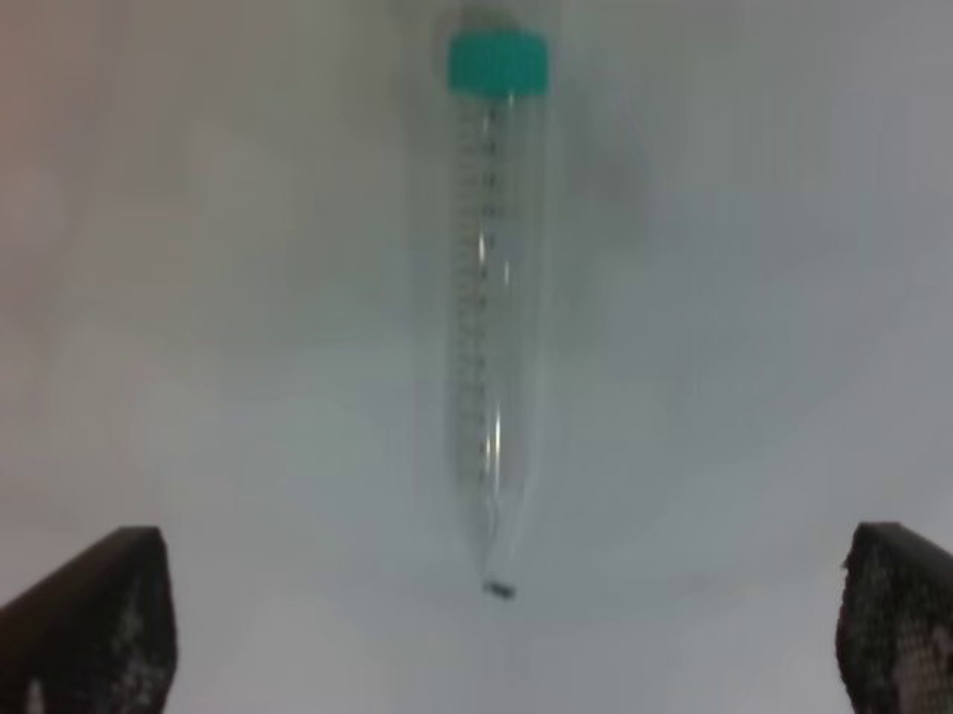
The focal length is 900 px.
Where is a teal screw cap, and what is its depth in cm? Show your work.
Pixel: (495, 63)
Edge pixels: (448, 64), (547, 64)
Apparent span = 547 - 448 = 99 px
Real span ~ 2.1 cm
Depth = focal length * real span / apparent span = 900 * 2.1 / 99 = 19.1 cm
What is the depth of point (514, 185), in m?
0.200
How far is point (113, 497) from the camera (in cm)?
21.0
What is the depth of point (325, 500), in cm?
20.9
